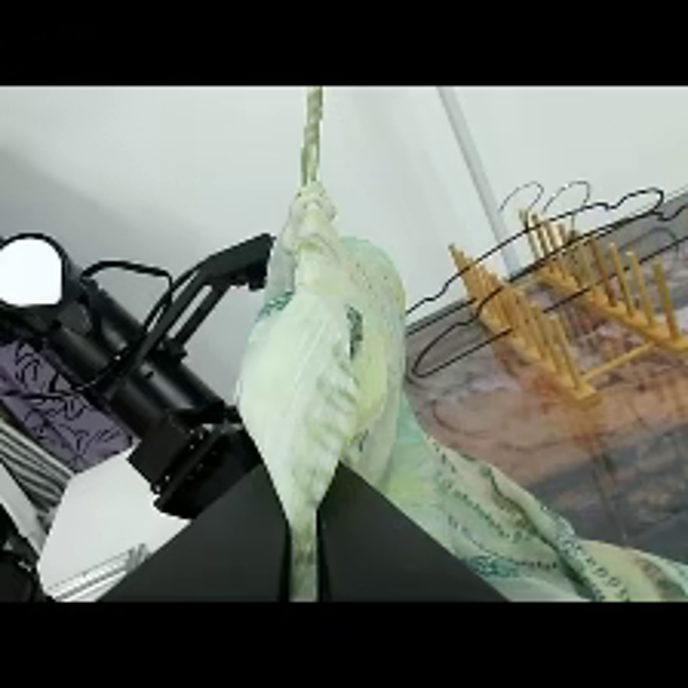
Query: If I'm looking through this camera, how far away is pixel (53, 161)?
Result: The depth is 1039 millimeters.
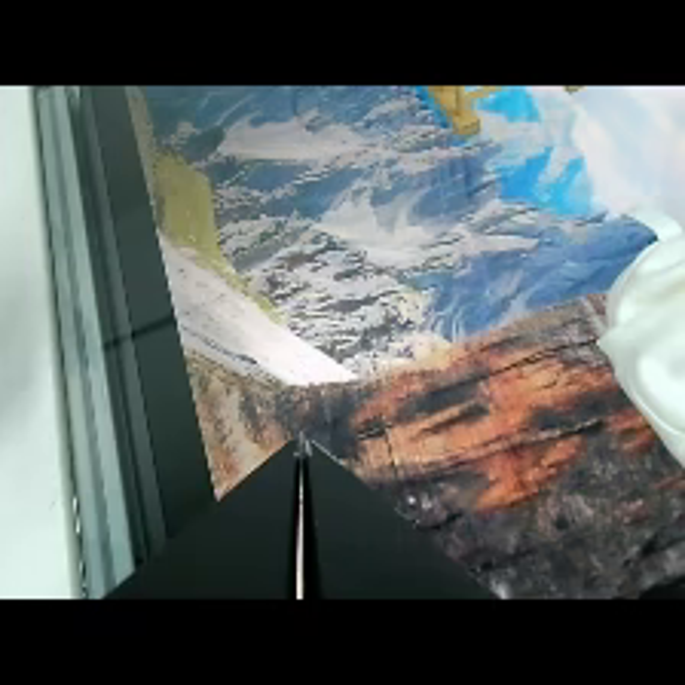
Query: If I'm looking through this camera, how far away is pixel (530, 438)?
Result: The depth is 466 millimeters.
